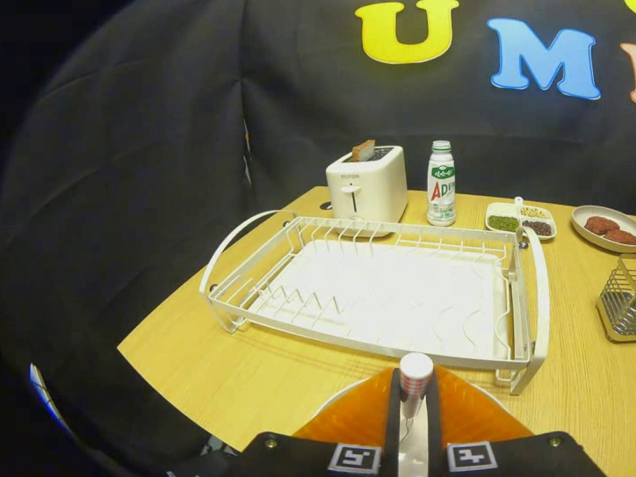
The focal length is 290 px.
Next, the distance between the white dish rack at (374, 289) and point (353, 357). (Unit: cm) 13.6cm
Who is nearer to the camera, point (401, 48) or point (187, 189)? point (401, 48)
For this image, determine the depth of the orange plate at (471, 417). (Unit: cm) 7.4cm
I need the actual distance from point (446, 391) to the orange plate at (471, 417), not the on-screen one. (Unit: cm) 2.3cm
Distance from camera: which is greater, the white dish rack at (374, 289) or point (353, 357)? the white dish rack at (374, 289)
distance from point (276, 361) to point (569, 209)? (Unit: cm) 74.5cm
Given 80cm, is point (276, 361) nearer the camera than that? yes
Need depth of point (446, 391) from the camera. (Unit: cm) 9.7cm
